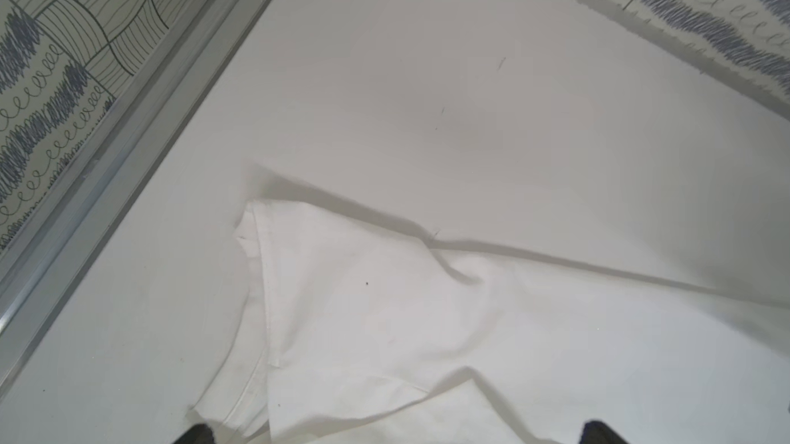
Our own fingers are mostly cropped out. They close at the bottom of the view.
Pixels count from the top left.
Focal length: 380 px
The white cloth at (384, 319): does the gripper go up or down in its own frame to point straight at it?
down
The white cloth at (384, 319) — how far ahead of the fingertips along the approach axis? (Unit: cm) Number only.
18.6
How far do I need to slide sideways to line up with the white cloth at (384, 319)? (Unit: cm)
left: 1.1
